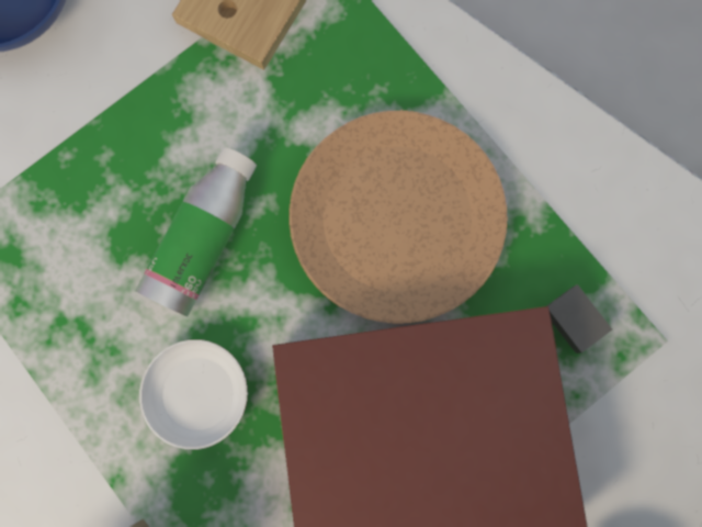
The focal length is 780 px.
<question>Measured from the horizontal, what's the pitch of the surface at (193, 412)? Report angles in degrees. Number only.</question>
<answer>0</answer>
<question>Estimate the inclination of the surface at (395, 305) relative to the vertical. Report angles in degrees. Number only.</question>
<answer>63</answer>
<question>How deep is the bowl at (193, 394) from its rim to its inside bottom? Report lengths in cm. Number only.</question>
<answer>1.8</answer>
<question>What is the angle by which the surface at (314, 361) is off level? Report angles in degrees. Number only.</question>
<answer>0</answer>
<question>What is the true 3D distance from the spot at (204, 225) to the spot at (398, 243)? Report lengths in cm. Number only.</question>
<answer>15.7</answer>
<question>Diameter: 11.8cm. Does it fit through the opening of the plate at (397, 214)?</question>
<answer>Yes</answer>
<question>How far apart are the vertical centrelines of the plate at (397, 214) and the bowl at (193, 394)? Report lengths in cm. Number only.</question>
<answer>21.4</answer>
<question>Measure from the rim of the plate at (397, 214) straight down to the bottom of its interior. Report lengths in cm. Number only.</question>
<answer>1.3</answer>
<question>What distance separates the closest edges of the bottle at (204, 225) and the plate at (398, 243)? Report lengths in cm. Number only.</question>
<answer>3.4</answer>
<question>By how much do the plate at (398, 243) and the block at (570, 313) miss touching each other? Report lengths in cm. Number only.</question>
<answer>5.1</answer>
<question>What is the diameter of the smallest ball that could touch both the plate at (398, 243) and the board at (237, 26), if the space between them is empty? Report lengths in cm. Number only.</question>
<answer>8.5</answer>
